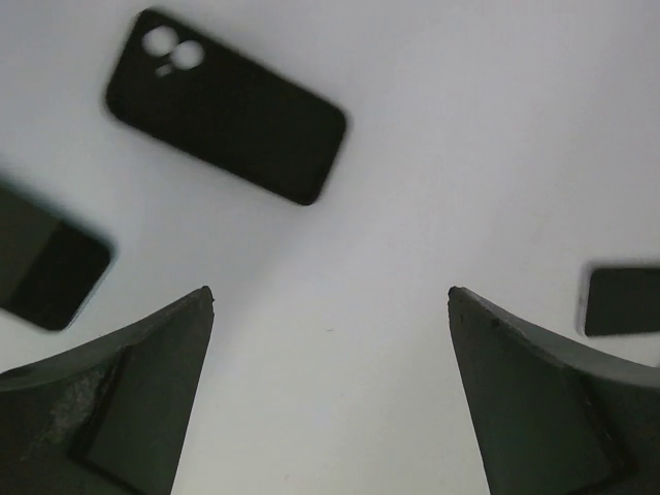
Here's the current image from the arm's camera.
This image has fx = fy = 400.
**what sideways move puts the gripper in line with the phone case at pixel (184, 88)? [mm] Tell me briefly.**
94 millimetres left.

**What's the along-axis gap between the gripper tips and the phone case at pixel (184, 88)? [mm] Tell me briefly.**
Close to 165 millimetres.

